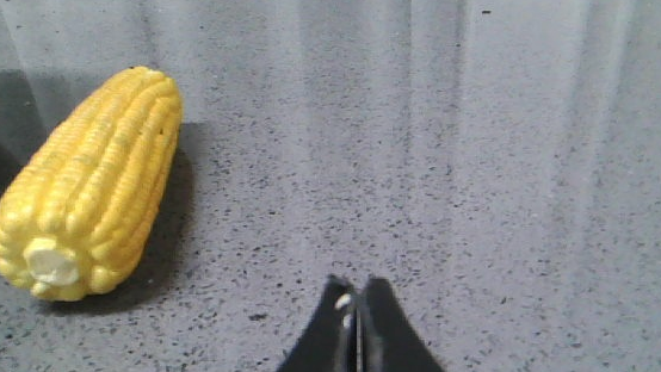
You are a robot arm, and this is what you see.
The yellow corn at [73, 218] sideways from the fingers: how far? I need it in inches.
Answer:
Left: 3.6 inches.
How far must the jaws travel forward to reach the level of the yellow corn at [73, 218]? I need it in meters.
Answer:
About 0.077 meters.
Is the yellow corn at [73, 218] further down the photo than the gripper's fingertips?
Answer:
No.
